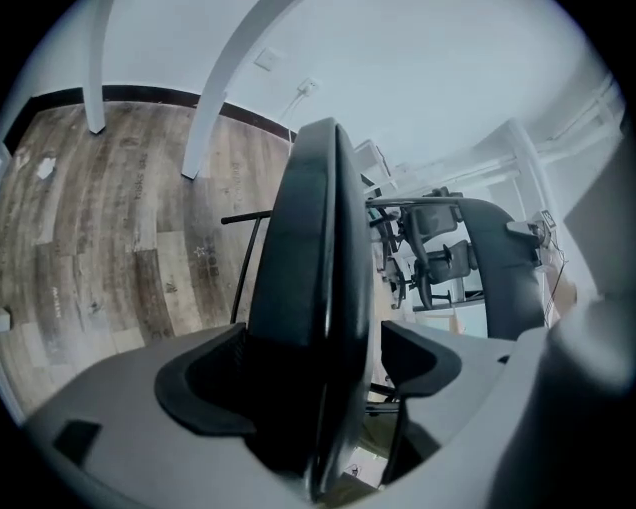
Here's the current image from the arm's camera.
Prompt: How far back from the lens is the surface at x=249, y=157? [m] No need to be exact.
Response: Estimated at 0.65 m.

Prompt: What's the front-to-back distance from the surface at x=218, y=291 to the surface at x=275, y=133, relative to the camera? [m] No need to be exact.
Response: By about 0.33 m.

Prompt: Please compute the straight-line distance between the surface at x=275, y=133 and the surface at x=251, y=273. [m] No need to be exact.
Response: Looks like 0.88 m.

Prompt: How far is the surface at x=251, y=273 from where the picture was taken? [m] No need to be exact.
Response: That's 0.56 m.

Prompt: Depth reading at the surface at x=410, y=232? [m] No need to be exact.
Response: 1.15 m.

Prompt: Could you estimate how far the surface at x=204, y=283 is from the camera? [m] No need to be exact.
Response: Estimated at 0.43 m.

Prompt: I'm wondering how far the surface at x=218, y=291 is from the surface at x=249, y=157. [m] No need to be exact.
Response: Somewhere around 0.65 m.

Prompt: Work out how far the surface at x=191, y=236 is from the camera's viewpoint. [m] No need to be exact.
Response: About 0.42 m.

